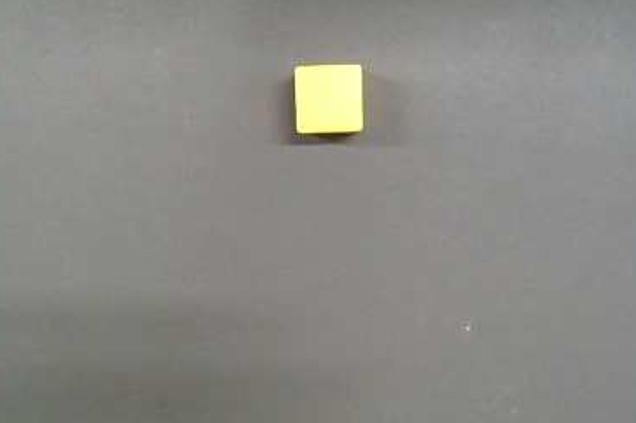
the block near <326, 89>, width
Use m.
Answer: Something like 0.050m.
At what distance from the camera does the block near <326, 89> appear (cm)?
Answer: Approximately 49.5cm.
